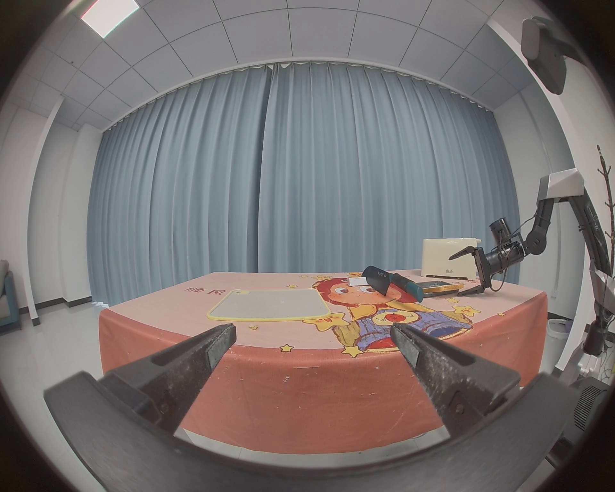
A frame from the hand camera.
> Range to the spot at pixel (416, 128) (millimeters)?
1214 mm.
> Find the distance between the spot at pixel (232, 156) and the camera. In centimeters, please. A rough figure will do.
124 cm.
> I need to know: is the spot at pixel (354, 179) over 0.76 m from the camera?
Yes.
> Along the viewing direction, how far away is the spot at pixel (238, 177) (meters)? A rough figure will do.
1.25 m.
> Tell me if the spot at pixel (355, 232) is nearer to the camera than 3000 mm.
Yes.
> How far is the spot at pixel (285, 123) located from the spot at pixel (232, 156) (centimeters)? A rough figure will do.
54 cm.
